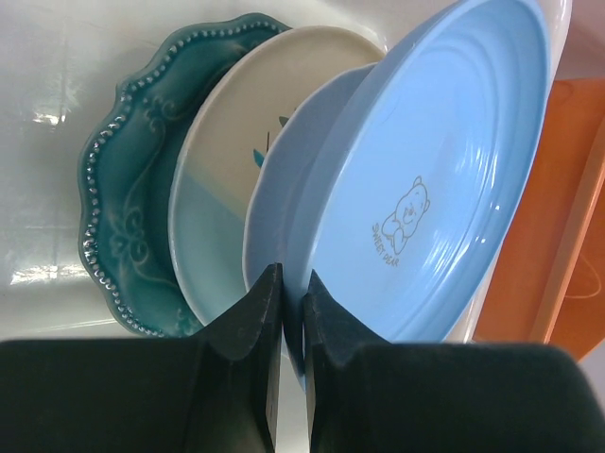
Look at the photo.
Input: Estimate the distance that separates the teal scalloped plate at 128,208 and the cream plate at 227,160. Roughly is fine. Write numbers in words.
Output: Fifty-three millimetres
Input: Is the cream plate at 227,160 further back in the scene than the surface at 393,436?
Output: Yes
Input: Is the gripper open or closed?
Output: Closed on a plate's rim
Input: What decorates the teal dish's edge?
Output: A row of raised beads
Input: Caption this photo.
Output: A black gripper holds a light blue plate in front of other dishes.
